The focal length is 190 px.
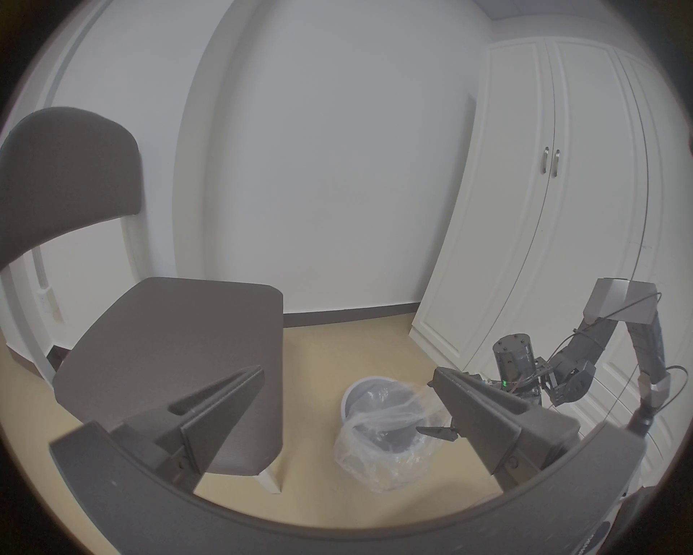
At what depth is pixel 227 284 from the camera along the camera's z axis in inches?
15.54

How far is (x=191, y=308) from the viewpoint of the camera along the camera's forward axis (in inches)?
11.32

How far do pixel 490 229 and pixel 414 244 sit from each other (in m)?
0.464

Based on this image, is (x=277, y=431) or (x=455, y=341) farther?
(x=455, y=341)

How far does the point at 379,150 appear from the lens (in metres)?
0.737

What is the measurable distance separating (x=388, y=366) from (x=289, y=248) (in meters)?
0.716

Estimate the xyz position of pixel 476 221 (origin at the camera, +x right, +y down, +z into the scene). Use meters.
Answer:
(0.579, -0.248, 0.699)

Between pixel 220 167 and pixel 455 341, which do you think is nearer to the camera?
pixel 220 167

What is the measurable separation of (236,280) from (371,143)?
839mm

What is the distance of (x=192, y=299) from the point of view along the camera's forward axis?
311 millimetres

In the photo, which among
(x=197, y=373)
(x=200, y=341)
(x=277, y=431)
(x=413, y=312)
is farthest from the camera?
(x=413, y=312)

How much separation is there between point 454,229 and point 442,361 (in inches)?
26.52

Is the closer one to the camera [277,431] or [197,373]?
[277,431]

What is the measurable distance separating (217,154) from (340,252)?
0.657 meters

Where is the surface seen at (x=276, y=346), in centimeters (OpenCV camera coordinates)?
(-11.2, 11.1, 28.0)

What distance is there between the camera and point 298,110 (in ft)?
1.770

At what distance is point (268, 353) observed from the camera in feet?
0.852

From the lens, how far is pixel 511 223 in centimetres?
56.2

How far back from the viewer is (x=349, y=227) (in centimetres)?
85.2

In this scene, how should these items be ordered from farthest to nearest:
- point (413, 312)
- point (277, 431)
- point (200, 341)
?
point (413, 312)
point (200, 341)
point (277, 431)

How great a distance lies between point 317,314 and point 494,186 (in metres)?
1.051

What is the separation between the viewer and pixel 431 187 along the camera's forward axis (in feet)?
3.082

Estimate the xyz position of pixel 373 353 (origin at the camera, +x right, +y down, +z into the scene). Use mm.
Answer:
(138, 385, 908)
